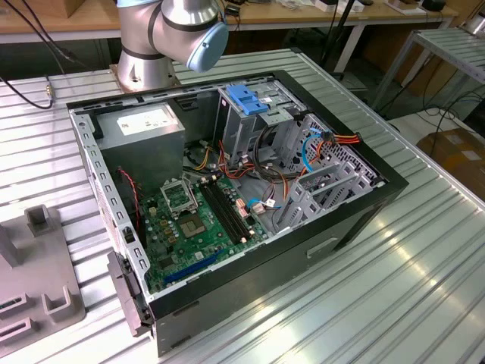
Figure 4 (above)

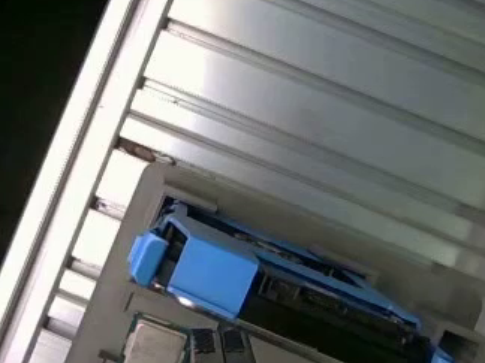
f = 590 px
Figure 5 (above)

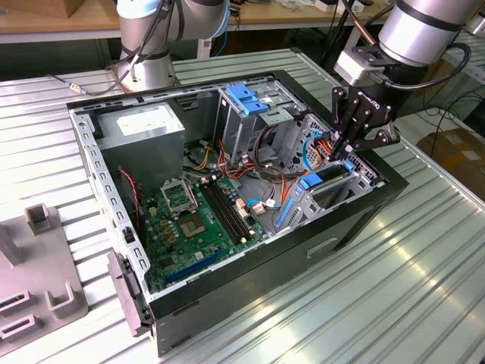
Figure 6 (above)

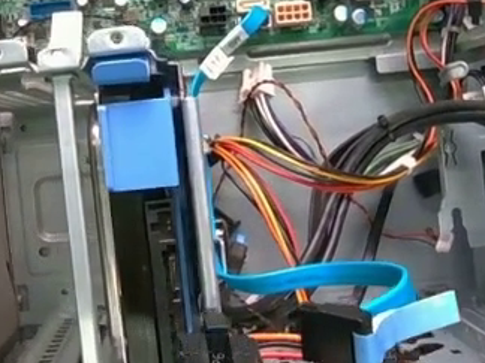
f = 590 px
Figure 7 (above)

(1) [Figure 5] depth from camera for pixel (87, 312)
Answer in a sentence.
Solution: The photo places pixel (87, 312) at a depth of 14.0 in.
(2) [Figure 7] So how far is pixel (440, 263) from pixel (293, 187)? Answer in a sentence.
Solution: Going straight from pixel (440, 263) to pixel (293, 187) covers 3.7 in.
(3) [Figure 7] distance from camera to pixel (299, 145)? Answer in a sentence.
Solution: The distance between the lens and pixel (299, 145) is 11.8 in.
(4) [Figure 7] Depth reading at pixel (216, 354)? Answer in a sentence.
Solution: From where the picture was taken, pixel (216, 354) is about 5.8 in away.
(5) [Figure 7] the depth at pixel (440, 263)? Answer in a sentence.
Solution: The estimated depth of pixel (440, 263) from the camera is 13.7 in.
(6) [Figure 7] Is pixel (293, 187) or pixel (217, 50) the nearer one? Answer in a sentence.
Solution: Looking at pixel (293, 187) and pixel (217, 50), what sits nearer the lens is pixel (217, 50).
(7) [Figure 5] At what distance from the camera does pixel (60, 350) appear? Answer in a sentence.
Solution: Pixel (60, 350) lies at roughly 14.3 in from the camera.
